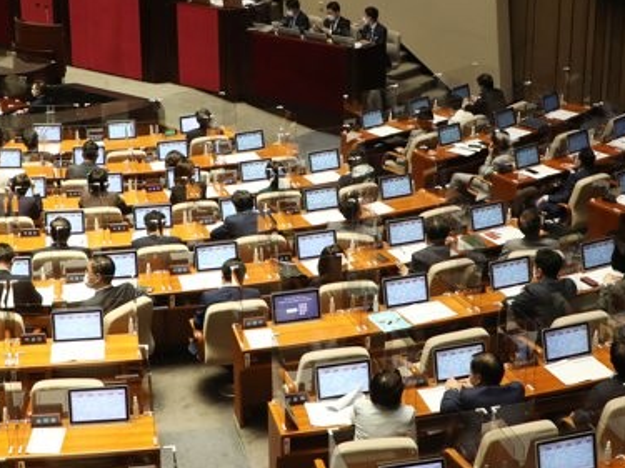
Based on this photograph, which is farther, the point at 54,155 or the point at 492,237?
the point at 54,155

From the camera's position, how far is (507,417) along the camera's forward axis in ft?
23.0

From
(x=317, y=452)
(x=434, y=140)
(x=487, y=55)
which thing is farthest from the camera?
(x=487, y=55)

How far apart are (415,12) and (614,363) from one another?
11.4 metres

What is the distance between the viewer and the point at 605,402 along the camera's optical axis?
7126 millimetres

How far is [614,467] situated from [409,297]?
8.72ft

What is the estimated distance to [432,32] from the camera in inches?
712

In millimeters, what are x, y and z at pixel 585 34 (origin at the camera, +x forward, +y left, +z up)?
(16745, -3594, 2633)

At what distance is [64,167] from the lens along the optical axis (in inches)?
553

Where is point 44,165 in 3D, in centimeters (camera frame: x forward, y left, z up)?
(1396, 294, 75)

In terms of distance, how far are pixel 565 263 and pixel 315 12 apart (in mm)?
10157

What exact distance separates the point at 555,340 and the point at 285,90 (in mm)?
9832

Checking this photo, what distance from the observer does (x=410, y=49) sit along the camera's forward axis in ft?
60.3

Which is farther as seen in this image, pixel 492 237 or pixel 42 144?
pixel 42 144

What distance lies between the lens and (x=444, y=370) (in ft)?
25.8

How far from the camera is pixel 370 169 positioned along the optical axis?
43.6ft

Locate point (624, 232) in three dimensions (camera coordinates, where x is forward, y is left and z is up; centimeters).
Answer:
(1119, -272, 2)

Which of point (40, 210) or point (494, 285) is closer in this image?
point (494, 285)

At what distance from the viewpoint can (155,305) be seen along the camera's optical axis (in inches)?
395

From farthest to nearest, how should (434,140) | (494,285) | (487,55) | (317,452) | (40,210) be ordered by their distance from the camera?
(487,55) > (434,140) > (40,210) > (494,285) > (317,452)

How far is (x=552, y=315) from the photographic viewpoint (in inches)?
341

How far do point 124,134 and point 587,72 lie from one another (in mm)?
6224

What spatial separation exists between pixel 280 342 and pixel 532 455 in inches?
94.3
